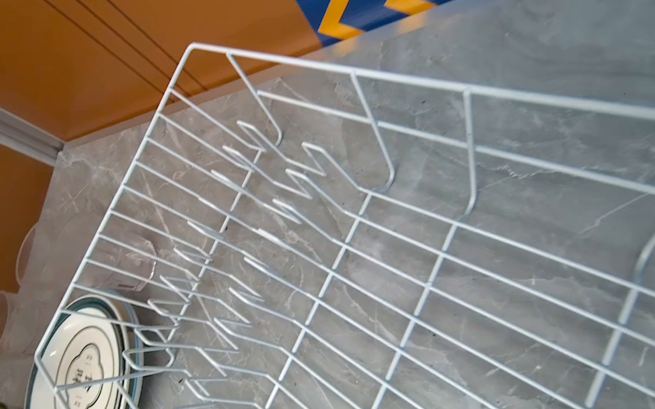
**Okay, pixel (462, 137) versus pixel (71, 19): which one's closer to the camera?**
Pixel (462, 137).

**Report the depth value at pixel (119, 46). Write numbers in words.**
Fifty-one centimetres.

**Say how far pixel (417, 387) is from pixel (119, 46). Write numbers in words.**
Fifty-four centimetres.

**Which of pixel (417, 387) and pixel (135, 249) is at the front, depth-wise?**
Pixel (417, 387).

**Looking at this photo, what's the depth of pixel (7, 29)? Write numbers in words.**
Forty-nine centimetres.

